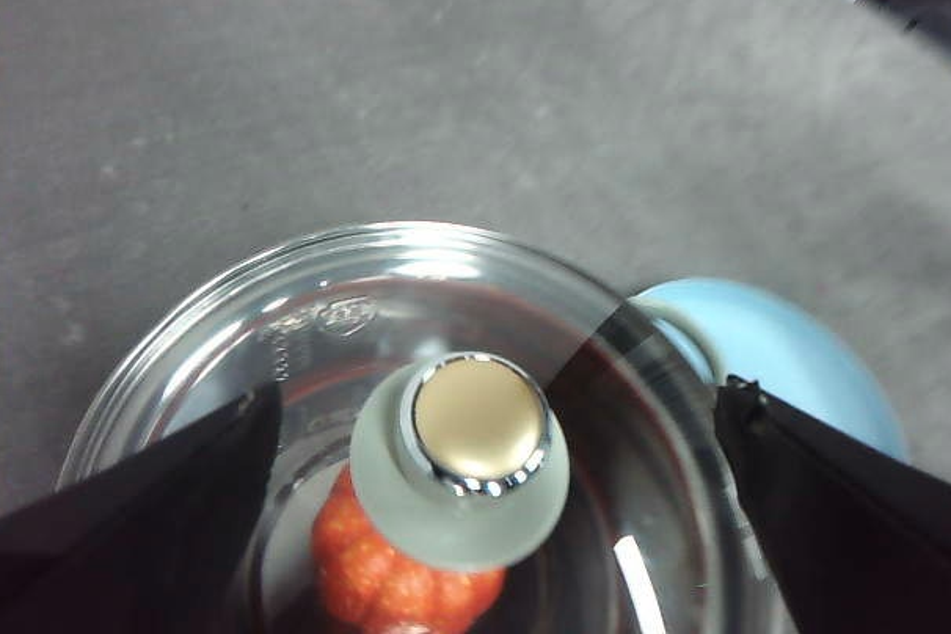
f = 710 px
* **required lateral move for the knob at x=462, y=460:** Left.
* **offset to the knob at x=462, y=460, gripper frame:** Left 0.4 inches; down 2.1 inches; forward 2.1 inches.
